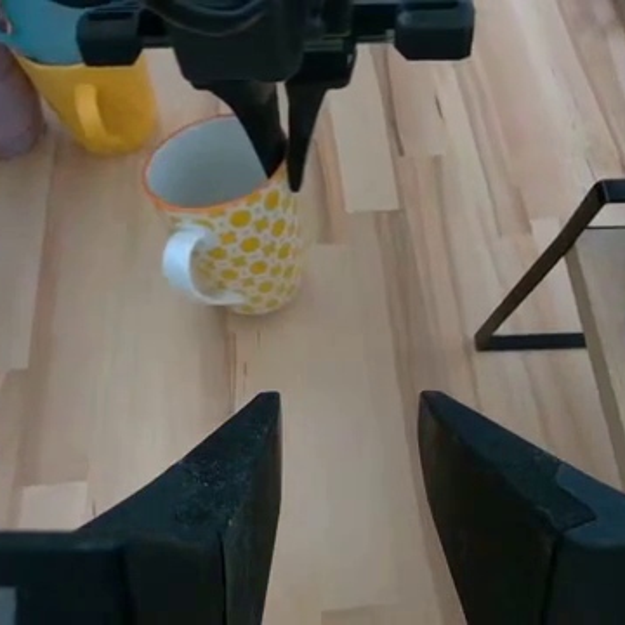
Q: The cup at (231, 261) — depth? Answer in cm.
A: Roughly 32.4 cm.
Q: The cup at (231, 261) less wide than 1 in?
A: No.
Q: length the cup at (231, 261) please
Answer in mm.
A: Roughly 122 mm.
